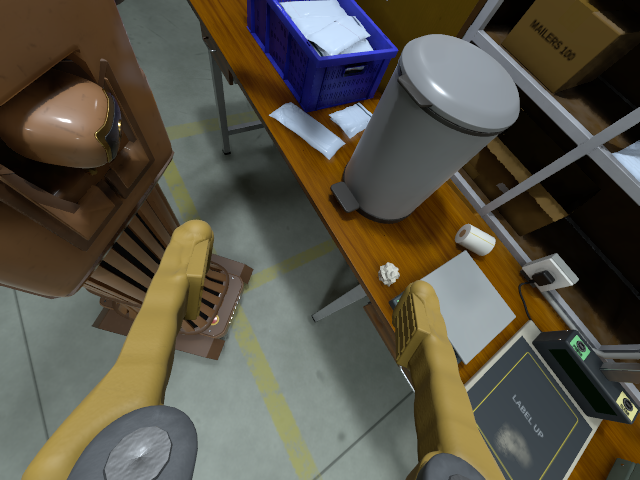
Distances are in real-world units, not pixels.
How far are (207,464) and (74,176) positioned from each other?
1.286 meters

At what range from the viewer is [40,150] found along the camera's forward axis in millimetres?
266

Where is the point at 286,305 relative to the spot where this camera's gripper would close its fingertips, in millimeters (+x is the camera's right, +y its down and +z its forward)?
(-183, 350, 1278)

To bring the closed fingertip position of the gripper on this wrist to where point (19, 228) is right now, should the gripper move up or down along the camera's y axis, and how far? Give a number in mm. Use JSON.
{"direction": "up", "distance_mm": 31}

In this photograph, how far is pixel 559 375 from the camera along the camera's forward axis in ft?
2.110

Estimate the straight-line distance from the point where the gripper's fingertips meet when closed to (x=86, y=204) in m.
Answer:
0.380

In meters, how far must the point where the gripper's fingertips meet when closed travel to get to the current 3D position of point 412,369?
0.064

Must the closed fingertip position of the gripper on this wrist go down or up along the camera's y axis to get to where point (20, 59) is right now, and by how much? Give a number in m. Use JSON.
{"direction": "up", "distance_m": 0.181}

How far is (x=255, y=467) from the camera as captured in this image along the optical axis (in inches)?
43.38

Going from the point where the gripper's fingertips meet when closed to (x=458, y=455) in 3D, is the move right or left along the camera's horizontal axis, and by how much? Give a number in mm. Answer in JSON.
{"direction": "right", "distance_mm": 39}

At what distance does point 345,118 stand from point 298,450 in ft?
4.704

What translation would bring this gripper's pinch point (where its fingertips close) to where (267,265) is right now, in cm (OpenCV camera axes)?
(-30.4, 13.2, 134.5)

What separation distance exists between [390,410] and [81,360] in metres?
1.483

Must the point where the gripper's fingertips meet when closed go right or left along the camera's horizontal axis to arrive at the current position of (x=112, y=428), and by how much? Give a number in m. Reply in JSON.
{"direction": "left", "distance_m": 0.032}

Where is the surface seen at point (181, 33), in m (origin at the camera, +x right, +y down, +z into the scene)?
(-1.159, -1.728, 2.105)

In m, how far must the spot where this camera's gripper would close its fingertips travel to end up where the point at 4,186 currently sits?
0.327

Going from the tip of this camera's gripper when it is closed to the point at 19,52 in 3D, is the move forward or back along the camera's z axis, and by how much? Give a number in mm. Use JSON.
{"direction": "forward", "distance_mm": 90}

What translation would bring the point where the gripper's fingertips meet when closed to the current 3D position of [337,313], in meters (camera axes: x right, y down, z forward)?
(0.107, 0.409, 1.328)

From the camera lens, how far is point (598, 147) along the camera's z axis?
1.841 ft

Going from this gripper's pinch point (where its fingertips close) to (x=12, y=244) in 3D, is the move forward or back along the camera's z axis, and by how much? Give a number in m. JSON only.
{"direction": "forward", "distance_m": 0.140}
